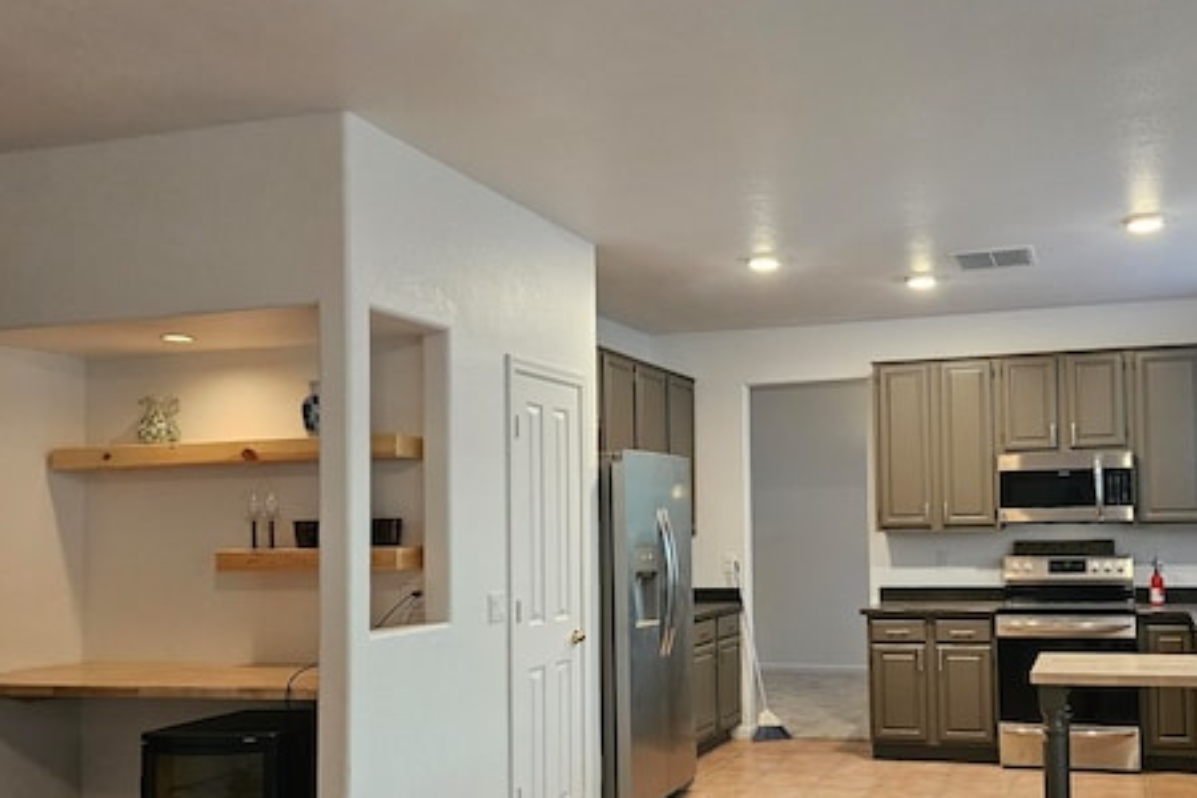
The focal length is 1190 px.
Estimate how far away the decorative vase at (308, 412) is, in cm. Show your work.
Opposite edges: (311, 380), (312, 436)
Physical size ≈ 19.8 cm
Apparent size = sqrt((312 - 311)^2 + (436 - 380)^2) = 56 px
Distance from the camera = focal length * physical size / apparent size = 1190 * 19.8 / 56 = 420.8 cm
